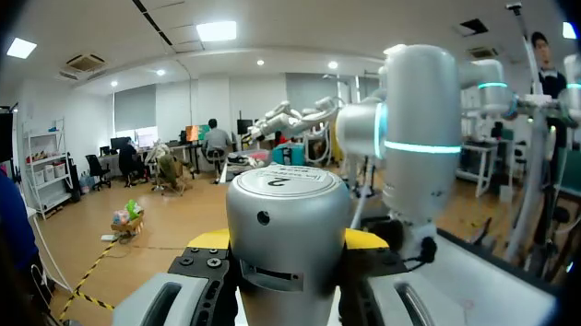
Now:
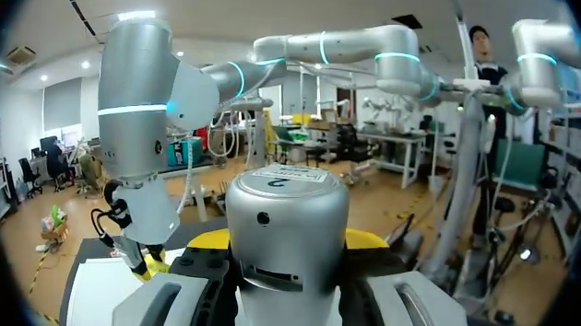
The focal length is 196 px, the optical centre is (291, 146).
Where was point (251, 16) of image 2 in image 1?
[331, 26]
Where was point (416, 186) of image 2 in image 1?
[488, 196]
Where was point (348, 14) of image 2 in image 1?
[421, 21]
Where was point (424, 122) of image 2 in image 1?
[496, 130]
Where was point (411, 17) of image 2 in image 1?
[477, 22]
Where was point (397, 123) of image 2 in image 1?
[472, 131]
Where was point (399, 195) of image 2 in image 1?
[473, 204]
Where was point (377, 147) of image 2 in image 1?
hidden
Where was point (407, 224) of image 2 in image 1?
[485, 226]
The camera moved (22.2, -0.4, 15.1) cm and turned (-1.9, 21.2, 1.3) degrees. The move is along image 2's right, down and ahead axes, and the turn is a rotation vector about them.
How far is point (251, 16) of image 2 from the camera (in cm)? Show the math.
Match in image 1: (331, 26)
Lens distortion: too large to triangulate
Estimated depth ≈ 248.6 cm
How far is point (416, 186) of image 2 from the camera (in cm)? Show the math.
Match in image 1: (488, 196)
Lens distortion: too large to triangulate
Estimated depth ≈ 252.3 cm
